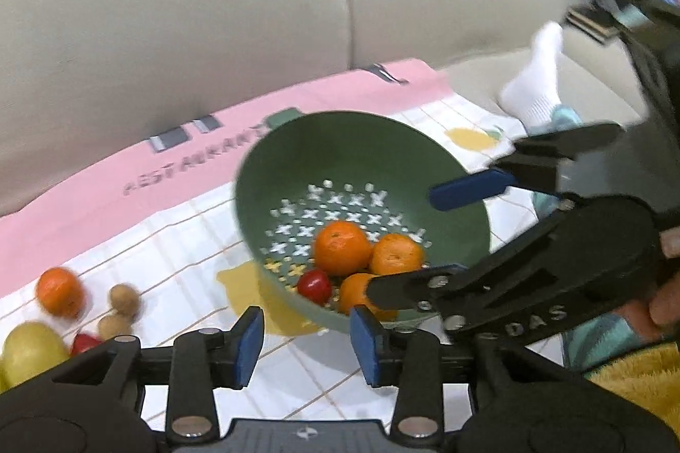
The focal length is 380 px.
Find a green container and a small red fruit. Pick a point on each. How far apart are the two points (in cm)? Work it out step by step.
Green container: pixel (322, 168), depth ≈ 36.2 cm
Small red fruit: pixel (314, 284), depth ≈ 28.6 cm
Gap across the image ≈ 9.9 cm
Depth gap = 36.2 - 28.6 = 7.6 cm
Total distance = √(gap across the image² + depth gap²) = √(9.9² + 7.6²) = 12.5 cm
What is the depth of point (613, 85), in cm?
71.5
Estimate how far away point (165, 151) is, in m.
0.399
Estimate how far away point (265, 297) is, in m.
0.306
